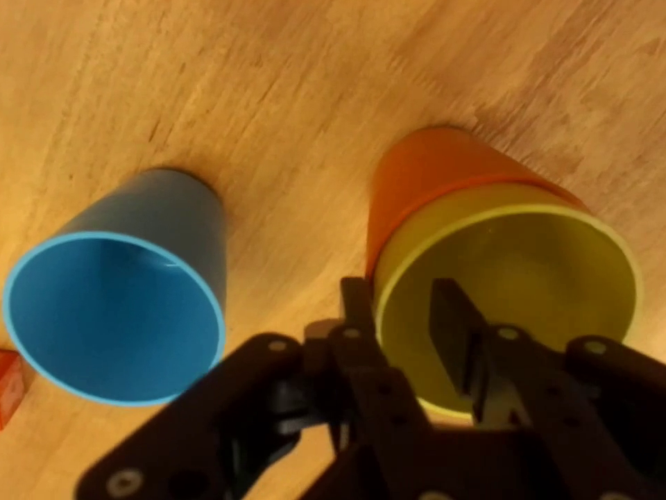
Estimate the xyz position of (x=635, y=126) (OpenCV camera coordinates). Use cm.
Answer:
(13.3, -5.5, 23.3)

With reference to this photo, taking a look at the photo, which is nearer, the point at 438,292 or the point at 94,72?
the point at 438,292

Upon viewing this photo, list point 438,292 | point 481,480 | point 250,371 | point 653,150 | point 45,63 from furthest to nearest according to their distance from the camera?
1. point 653,150
2. point 45,63
3. point 438,292
4. point 250,371
5. point 481,480

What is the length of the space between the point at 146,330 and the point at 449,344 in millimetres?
134

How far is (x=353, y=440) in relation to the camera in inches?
3.79

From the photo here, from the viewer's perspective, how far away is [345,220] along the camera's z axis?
25.1cm

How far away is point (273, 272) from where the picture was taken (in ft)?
0.870

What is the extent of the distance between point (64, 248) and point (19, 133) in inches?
2.88

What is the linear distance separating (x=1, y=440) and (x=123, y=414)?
90 millimetres

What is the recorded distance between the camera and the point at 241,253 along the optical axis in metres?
0.259

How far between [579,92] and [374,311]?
14.7 centimetres

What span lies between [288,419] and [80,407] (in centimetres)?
24.9

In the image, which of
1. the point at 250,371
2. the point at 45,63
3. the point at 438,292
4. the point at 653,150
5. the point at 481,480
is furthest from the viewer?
the point at 653,150

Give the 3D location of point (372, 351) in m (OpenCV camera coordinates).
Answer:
(0.009, 0.024, 0.120)

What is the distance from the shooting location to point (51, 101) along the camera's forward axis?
21.6 cm

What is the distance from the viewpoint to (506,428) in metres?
0.100

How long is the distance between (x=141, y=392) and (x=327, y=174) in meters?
0.124

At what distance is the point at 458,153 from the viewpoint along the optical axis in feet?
0.599

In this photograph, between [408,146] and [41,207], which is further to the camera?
[41,207]

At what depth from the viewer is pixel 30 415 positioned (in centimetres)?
31.4

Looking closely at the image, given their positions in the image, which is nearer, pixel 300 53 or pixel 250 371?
pixel 250 371

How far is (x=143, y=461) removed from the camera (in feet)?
0.272

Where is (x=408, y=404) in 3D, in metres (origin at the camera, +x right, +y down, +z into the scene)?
(0.014, 0.028, 0.094)
